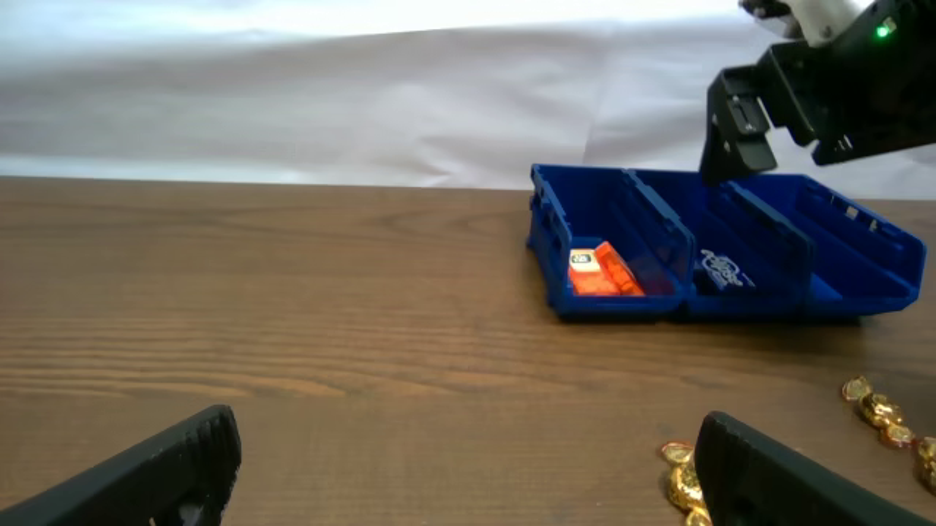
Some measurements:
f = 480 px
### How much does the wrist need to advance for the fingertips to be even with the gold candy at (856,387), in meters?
roughly 0.207 meters

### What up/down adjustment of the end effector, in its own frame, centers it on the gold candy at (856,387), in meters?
down: 0.155 meters

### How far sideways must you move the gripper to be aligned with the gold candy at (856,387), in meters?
right: 0.271 meters

